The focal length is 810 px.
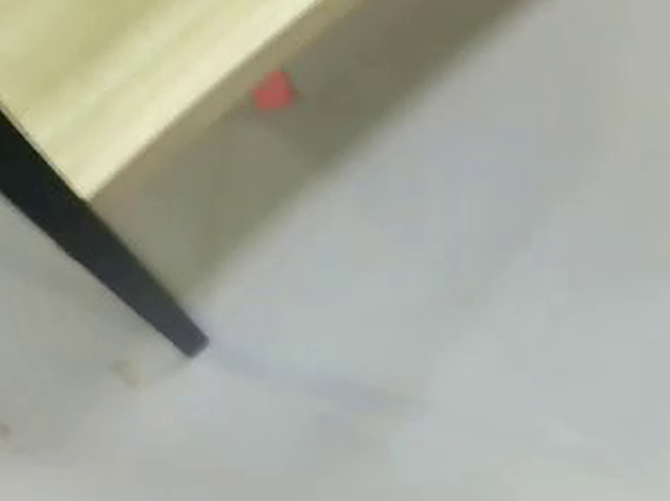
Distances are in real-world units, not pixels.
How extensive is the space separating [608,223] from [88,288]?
0.22 meters

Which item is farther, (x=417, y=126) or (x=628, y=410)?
(x=417, y=126)

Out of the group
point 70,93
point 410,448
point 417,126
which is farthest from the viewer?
point 417,126

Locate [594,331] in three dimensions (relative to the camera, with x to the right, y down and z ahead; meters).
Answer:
(0.108, 0.032, 0.326)

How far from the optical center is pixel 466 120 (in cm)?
35.3

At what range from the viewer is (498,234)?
0.34 meters

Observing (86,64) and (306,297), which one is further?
(306,297)

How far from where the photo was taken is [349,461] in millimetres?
311

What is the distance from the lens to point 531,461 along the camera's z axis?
31.0 cm

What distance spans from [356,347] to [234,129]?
10.9 cm

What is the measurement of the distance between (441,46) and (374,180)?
0.07 m

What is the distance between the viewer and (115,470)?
1.014ft

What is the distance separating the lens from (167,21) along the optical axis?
0.18 meters

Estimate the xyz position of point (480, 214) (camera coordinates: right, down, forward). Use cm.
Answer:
(6.1, -1.6, 34.0)

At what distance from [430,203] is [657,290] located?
0.10 m

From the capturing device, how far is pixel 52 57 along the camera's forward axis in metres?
0.18

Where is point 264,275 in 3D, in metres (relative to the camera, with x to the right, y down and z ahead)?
(-0.029, 0.010, 0.332)

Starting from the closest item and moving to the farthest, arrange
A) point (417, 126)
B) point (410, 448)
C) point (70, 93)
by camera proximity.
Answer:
point (70, 93) < point (410, 448) < point (417, 126)

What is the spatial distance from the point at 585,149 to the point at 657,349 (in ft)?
0.31

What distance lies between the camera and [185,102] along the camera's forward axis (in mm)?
177

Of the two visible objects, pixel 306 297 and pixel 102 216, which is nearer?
pixel 102 216

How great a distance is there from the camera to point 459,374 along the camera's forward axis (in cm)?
32.1

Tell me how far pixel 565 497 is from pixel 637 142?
0.16 m
